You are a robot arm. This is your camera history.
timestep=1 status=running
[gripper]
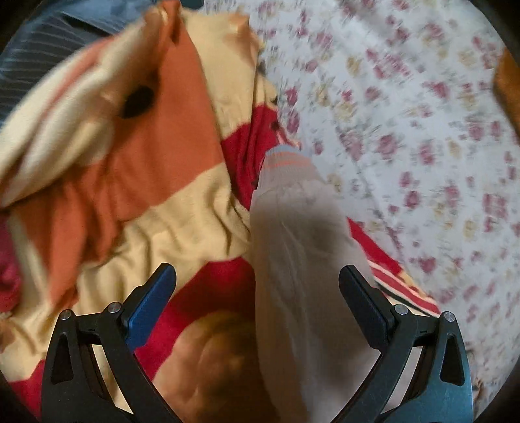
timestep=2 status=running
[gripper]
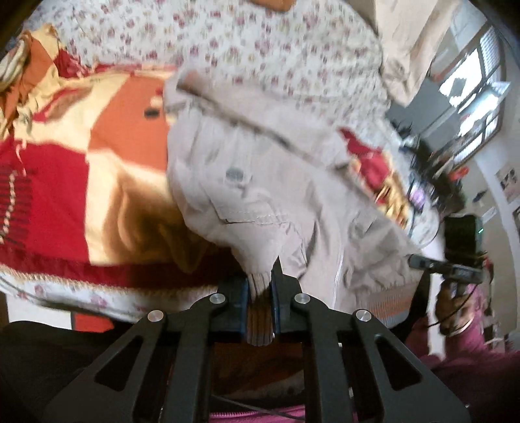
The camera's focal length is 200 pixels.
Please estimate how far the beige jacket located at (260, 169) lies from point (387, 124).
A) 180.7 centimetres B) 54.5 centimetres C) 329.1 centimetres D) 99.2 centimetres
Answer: D
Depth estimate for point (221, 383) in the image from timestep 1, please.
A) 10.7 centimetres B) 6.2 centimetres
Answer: A
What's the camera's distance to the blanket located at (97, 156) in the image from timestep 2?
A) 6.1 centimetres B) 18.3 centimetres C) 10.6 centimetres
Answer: B
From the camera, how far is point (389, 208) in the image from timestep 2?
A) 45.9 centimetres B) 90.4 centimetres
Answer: A
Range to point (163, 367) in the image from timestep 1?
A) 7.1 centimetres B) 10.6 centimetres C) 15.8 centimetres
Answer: B
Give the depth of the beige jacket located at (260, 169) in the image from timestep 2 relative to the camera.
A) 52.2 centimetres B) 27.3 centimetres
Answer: B
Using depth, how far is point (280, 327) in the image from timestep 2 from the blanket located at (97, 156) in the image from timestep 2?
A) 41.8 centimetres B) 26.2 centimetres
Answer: B
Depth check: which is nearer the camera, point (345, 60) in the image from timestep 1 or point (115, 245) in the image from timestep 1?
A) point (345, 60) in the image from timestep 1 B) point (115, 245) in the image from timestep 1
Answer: B
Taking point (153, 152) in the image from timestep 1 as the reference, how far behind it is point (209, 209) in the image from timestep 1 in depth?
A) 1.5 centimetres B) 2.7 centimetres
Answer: B
